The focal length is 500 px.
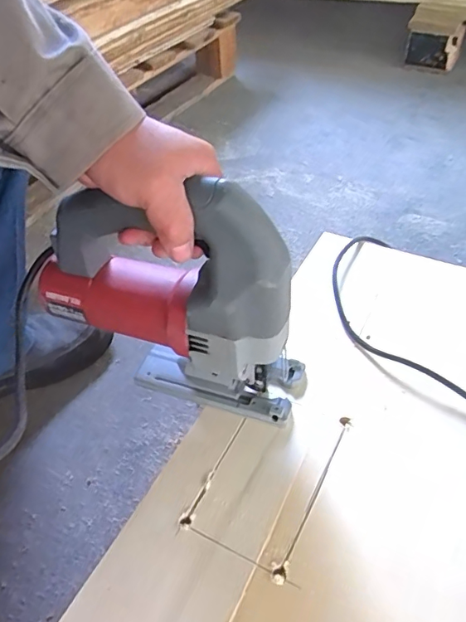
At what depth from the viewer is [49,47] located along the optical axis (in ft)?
0.97

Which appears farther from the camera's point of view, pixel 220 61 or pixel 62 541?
pixel 220 61

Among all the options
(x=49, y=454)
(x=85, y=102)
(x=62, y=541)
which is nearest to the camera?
(x=85, y=102)

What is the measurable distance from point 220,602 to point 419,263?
17.07 inches

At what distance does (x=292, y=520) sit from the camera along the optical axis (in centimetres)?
38.6

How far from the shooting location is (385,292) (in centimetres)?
58.3

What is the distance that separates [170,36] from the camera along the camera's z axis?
3.498ft

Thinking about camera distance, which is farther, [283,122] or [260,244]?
[283,122]

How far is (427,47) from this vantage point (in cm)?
132.1

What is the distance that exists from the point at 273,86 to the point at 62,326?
2.998 feet

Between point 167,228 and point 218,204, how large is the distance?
39mm

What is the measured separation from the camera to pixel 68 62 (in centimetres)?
30.4

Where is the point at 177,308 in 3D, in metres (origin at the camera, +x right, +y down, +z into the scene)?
(-0.045, -0.002, 0.401)

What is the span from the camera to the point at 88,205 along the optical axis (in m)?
0.39

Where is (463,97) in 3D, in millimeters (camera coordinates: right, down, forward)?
(577, -534, 1238)

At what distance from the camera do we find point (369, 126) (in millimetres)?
1100

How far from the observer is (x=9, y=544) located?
19.83 inches

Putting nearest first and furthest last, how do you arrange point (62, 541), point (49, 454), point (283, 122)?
1. point (62, 541)
2. point (49, 454)
3. point (283, 122)

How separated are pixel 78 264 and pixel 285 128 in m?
0.90

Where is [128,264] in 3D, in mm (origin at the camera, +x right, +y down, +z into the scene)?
(-96, -42, 453)

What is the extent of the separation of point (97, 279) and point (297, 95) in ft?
3.18

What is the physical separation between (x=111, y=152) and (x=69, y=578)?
40.6 cm

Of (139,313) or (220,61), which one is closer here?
(139,313)
